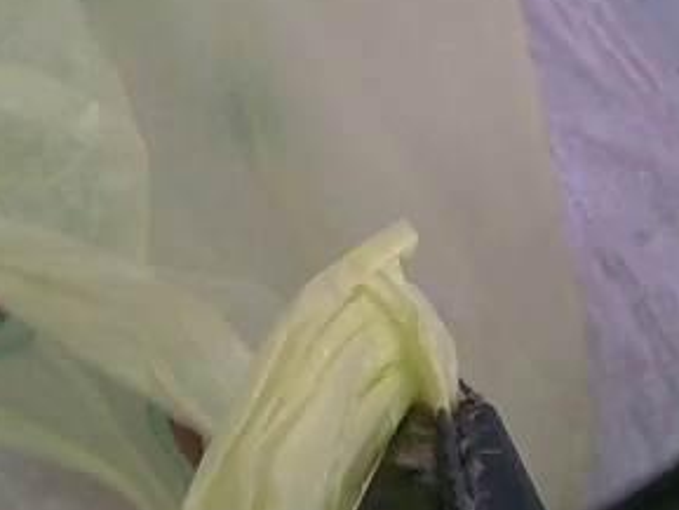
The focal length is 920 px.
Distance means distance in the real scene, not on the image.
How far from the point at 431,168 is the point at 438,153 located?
1.2 cm

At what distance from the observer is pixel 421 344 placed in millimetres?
98

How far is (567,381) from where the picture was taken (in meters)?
0.371

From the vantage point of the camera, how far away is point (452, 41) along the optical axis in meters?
0.455

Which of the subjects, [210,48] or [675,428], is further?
[675,428]

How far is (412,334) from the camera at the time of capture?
0.324ft

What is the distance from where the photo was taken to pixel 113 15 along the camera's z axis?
0.340 meters

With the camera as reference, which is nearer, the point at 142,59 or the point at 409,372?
the point at 409,372

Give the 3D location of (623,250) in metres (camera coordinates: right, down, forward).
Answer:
(0.139, -0.002, 0.443)

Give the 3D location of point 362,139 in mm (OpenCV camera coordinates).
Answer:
(10, -48, 381)

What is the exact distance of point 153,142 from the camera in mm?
325

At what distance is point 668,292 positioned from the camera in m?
0.442

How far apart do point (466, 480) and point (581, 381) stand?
312 mm

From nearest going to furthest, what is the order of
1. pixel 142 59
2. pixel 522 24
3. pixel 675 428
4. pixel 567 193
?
pixel 142 59 < pixel 675 428 < pixel 567 193 < pixel 522 24

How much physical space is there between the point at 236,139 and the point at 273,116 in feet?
0.070

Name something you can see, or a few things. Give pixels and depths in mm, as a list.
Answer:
- plastic bag [158,19]: 349 mm

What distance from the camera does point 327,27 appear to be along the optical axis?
0.398 metres
